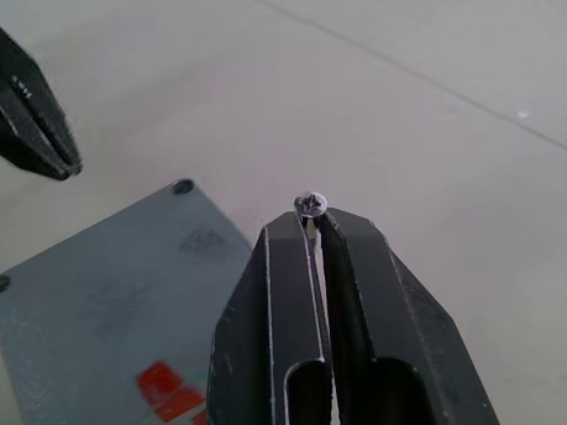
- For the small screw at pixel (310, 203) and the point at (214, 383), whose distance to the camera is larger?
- the small screw at pixel (310, 203)
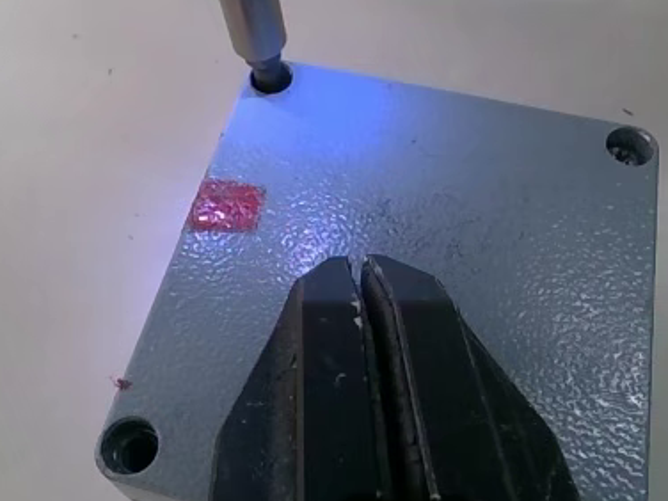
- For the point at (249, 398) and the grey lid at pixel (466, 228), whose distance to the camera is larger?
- the grey lid at pixel (466, 228)
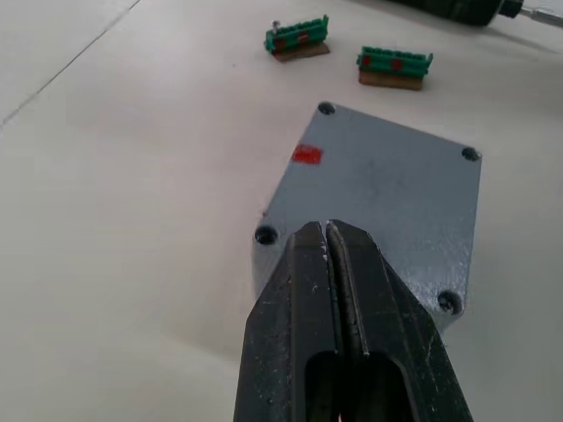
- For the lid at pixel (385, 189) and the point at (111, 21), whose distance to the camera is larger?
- the point at (111, 21)
